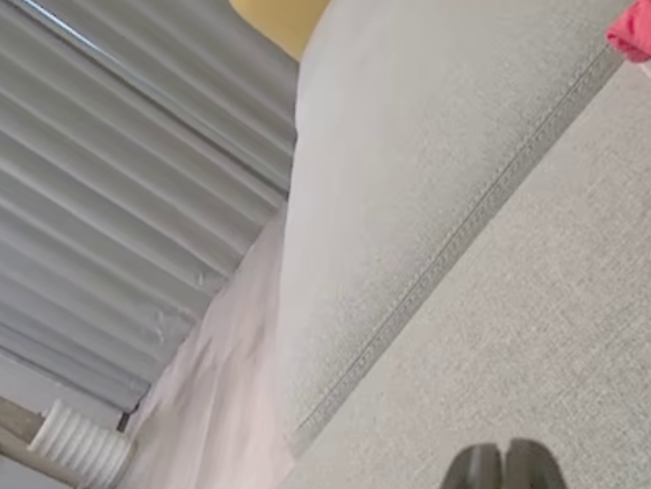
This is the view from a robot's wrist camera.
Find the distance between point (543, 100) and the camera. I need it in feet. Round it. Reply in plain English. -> 2 ft.
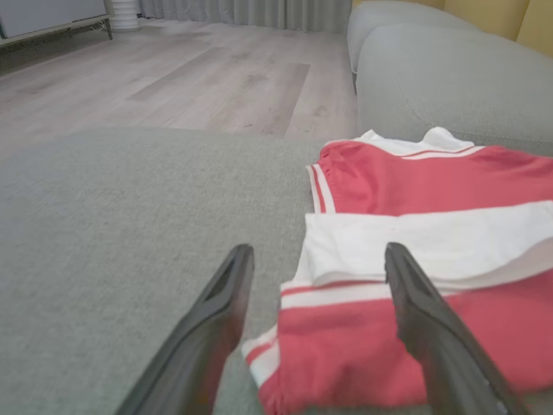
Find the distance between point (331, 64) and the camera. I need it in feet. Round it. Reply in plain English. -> 7 ft.
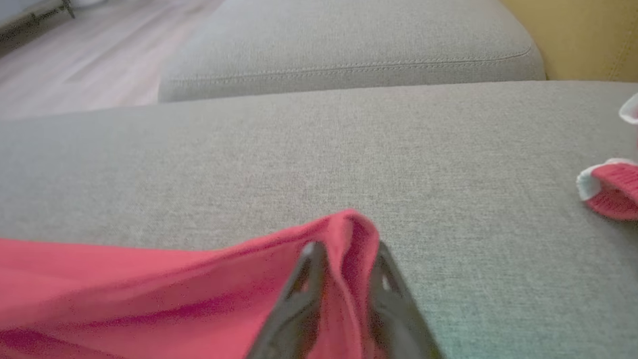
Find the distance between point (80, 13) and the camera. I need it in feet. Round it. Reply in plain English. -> 8 ft.
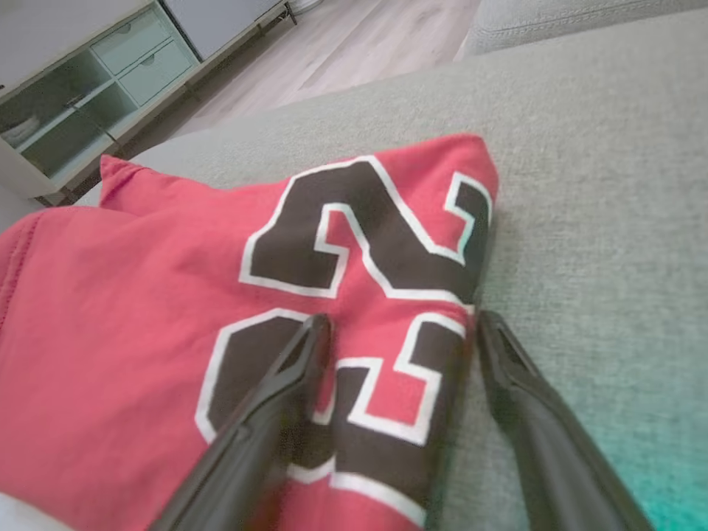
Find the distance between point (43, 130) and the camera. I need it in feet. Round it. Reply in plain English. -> 5 ft.
